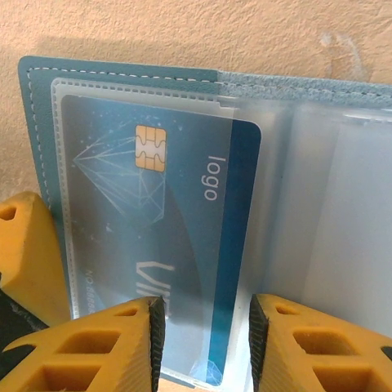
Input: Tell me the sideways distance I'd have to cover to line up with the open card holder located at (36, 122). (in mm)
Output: left 50 mm
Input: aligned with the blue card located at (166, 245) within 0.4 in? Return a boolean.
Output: false
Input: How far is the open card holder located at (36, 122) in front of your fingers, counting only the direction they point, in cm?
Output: 2.3 cm
